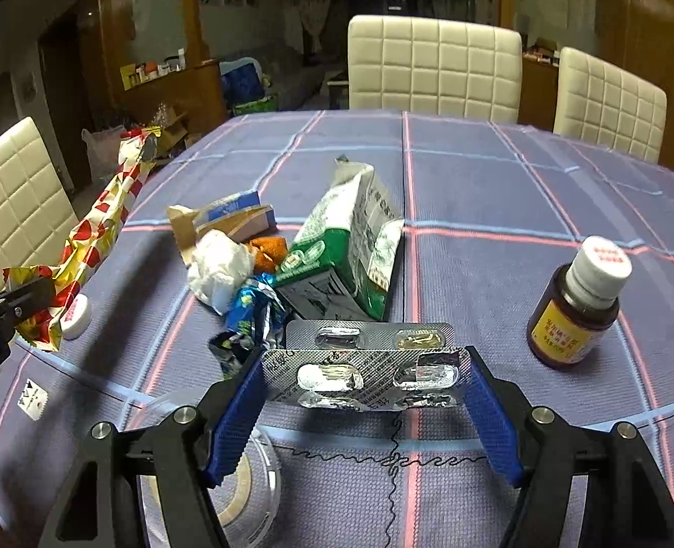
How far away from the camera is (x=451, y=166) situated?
0.328 meters

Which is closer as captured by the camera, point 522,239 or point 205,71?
point 522,239

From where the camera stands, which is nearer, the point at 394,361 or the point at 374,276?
the point at 394,361

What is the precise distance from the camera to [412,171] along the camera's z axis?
1.050 feet

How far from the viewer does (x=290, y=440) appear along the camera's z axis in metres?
0.132

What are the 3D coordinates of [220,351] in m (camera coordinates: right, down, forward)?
(-0.051, 0.034, 0.127)

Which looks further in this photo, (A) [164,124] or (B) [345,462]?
(A) [164,124]

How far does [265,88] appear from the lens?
8.151 feet

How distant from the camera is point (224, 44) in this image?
297.2cm

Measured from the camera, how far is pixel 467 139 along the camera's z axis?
1.306 feet

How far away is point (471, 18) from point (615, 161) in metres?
4.853

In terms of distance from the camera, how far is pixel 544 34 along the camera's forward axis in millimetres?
1379

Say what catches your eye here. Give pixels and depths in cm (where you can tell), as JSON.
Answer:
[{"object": "clear dish", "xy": [243, 485]}, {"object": "green milk carton", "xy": [355, 255], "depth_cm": 15.4}, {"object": "brown bottle", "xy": [579, 306], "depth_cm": 11.5}, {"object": "wrapper", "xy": [100, 219], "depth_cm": 17.9}, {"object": "silver blister pack", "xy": [360, 375], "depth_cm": 10.1}]

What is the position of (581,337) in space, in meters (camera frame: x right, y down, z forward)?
(0.120, 0.032, 0.119)

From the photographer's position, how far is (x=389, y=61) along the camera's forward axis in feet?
1.856

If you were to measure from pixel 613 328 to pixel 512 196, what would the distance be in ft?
0.572

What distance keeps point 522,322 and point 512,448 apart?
133 millimetres

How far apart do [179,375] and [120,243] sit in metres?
0.193
